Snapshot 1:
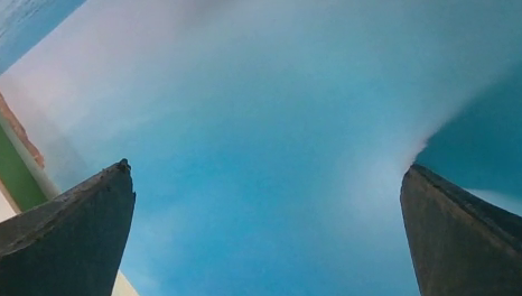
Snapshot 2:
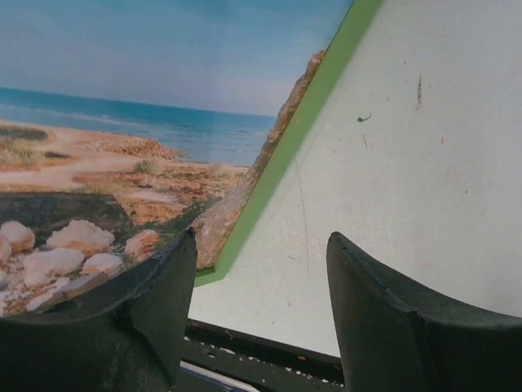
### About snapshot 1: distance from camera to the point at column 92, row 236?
Around 0.116 m.

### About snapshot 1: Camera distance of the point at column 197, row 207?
Somewhere near 0.242 m.

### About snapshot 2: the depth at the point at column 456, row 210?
Somewhere near 0.277 m.

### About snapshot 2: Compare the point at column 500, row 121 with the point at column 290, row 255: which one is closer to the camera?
The point at column 500, row 121, I think.

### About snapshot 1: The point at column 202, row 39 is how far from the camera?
It's roughly 0.172 m from the lens.

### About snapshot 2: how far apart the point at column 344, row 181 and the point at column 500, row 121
Best guess: 0.125 m.

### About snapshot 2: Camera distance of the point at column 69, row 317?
It's about 0.061 m away.

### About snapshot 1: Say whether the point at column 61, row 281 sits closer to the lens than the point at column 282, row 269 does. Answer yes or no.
Yes.

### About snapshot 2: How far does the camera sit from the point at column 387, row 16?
Its depth is about 0.261 m.

